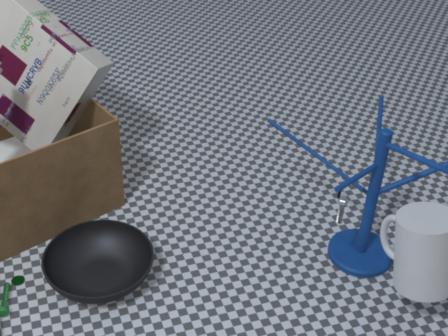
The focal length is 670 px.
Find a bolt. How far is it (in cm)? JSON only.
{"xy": [342, 203], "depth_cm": 88.9}
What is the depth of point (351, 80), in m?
1.49
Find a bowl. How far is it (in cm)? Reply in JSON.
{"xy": [97, 261], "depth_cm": 100.4}
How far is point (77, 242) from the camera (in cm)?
101.1
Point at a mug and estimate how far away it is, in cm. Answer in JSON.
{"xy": [419, 250], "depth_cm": 82.8}
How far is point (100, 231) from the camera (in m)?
1.02
